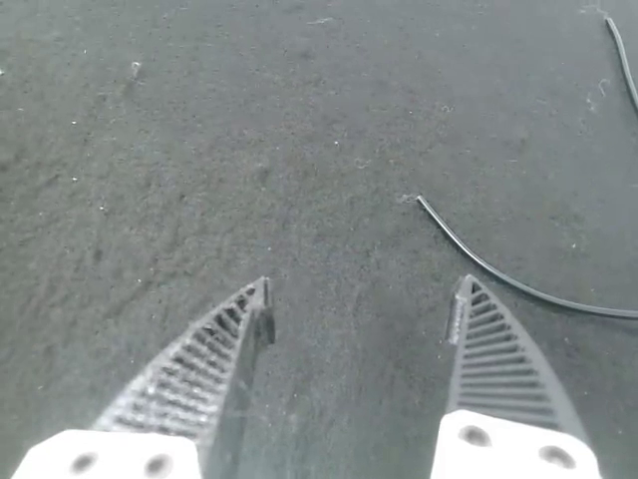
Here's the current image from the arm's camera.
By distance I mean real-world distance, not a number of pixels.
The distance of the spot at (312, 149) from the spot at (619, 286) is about sixteen centimetres.
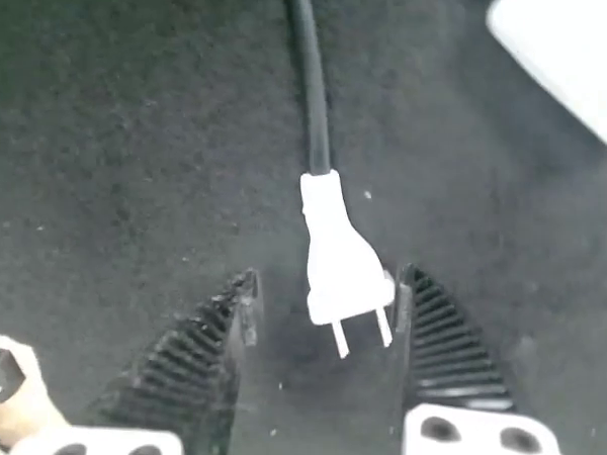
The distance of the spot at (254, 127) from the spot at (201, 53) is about two centimetres.
